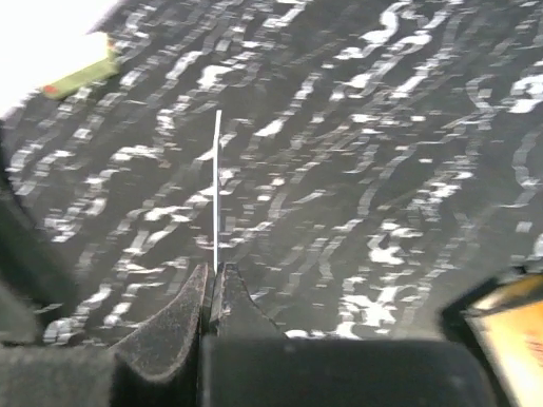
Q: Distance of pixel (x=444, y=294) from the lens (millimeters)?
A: Around 392mm.
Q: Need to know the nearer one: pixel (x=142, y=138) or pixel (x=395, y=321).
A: Pixel (x=395, y=321).
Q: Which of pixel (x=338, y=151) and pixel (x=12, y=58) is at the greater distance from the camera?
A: Pixel (x=12, y=58).
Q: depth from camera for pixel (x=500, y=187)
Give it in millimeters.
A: Around 416mm.
